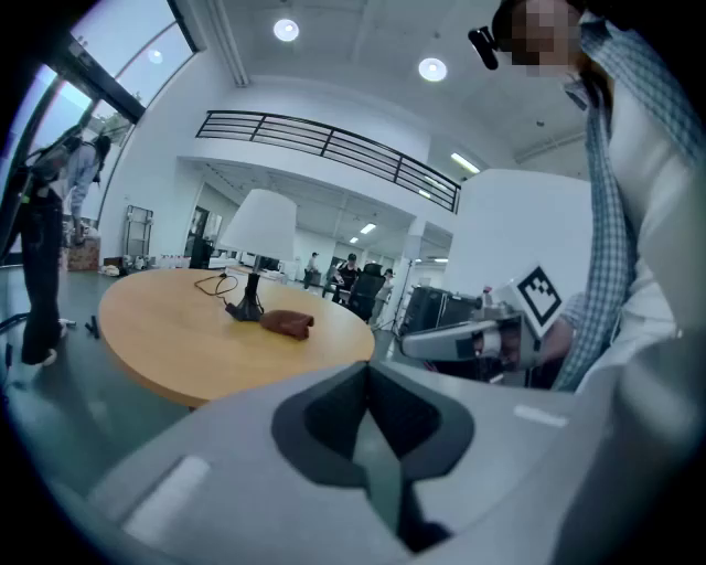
### What's the camera's distance to the spot at column 357, row 200?
Options: 10.72 metres | 5.89 metres | 19.54 metres | 3.23 metres
3.23 metres

### How far is the spot at column 375, row 297 from the spot at column 357, row 200?
Options: 2.20 metres | 3.44 metres
2.20 metres

### Tell me if the spot at column 375, row 297 is nearer to the camera than 1 metre.
Options: No | Yes
No

### Tell me how far into the scene the spot at column 451, row 262 sits, measured from the camera.
Options: 1.82 metres | 4.37 metres | 1.18 metres | 2.82 metres
2.82 metres

### What is the range offset of the spot at column 473, row 199 behind the spot at column 409, row 354?
Options: 3.51 metres | 2.39 metres | 1.63 metres
2.39 metres

### Tell me how far into the scene the spot at column 447, row 156 sits, measured from the camera.
Options: 1.96 metres | 3.24 metres | 1.19 metres
3.24 metres

### Depth reading at the spot at column 455, row 258?
Options: 5.93 metres | 1.28 metres | 2.76 metres | 12.75 metres
2.76 metres

